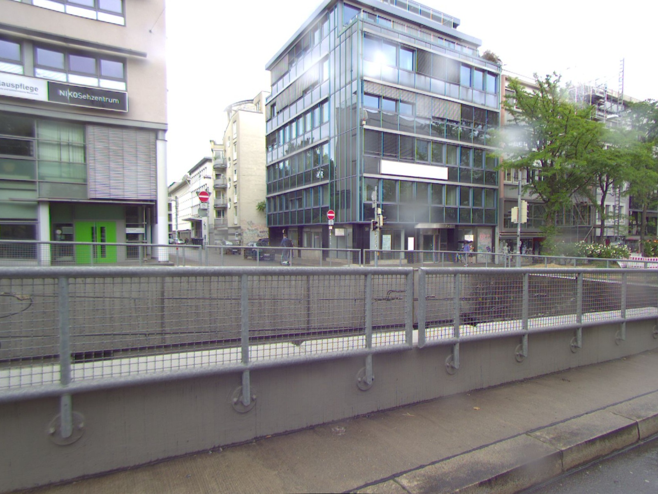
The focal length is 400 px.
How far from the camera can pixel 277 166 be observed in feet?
132

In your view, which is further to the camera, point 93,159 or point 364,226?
point 364,226

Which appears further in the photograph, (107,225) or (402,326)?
(107,225)

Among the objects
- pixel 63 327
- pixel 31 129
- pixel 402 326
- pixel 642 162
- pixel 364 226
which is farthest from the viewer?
pixel 642 162

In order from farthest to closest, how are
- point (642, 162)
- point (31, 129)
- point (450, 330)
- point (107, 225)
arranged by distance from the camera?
point (642, 162) → point (107, 225) → point (31, 129) → point (450, 330)

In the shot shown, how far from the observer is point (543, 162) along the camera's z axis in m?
30.7

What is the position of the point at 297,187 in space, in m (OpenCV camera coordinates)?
(-2.75, -5.04, 36.04)

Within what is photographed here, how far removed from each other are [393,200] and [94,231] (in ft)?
60.8

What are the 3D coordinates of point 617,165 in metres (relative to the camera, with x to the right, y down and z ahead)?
(22.91, -6.22, 31.72)

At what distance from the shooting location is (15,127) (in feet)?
60.3

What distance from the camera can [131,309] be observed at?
9622mm

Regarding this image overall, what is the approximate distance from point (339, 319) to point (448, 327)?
4.76 metres

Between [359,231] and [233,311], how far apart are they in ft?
59.9

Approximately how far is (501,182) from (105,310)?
33605 mm

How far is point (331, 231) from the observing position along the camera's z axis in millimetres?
32470

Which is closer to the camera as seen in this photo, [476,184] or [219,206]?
[476,184]

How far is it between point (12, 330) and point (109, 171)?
13259 mm

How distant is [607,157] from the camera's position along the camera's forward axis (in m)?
27.5

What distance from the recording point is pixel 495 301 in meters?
3.95

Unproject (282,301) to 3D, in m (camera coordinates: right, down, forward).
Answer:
(-1.30, 1.48, 11.48)

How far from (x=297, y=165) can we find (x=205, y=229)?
4210 cm

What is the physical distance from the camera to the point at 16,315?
8558 mm

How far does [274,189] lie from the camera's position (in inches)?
1589
